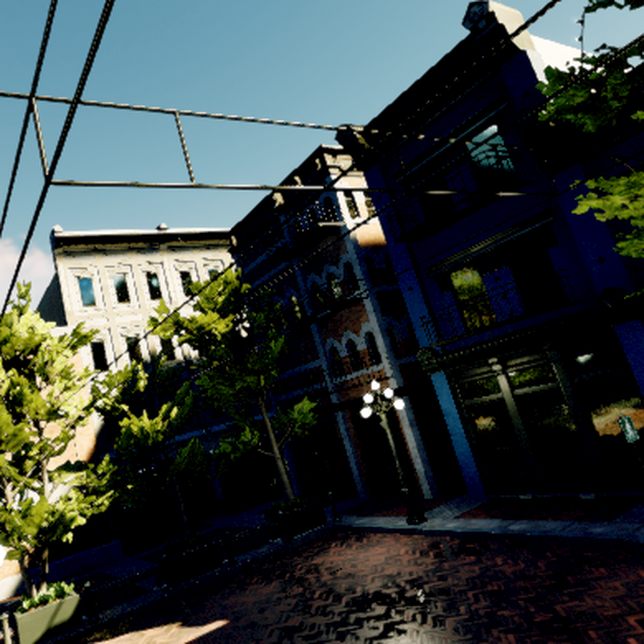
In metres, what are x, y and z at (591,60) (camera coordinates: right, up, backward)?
(3.86, 3.85, -8.27)

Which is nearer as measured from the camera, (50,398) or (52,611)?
(52,611)

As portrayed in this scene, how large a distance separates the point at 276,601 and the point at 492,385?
7675mm

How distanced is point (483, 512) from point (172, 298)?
16551 millimetres

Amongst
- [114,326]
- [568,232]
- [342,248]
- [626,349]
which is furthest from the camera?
[114,326]

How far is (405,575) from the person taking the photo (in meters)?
11.0

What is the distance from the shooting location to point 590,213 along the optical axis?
1219 cm

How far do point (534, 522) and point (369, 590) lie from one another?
394 cm

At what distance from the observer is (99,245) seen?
23111 mm

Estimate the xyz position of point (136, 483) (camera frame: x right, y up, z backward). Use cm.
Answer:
(-514, -438, -1400)

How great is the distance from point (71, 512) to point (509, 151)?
13.2 m

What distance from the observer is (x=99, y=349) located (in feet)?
72.4

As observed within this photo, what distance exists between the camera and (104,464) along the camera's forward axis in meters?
13.4

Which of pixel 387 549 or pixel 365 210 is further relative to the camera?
pixel 365 210

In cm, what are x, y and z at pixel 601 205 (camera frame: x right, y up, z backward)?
(365, 158, -766)

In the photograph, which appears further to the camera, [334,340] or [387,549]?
[334,340]

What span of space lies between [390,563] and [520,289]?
23.6ft

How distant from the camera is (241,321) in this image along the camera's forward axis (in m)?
15.4

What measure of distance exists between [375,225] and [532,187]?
6639mm

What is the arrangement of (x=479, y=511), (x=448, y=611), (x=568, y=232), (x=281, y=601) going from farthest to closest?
(x=479, y=511) > (x=568, y=232) > (x=281, y=601) > (x=448, y=611)

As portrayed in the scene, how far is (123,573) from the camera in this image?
52.5 ft

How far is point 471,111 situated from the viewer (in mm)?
14168

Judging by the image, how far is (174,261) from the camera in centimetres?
2534
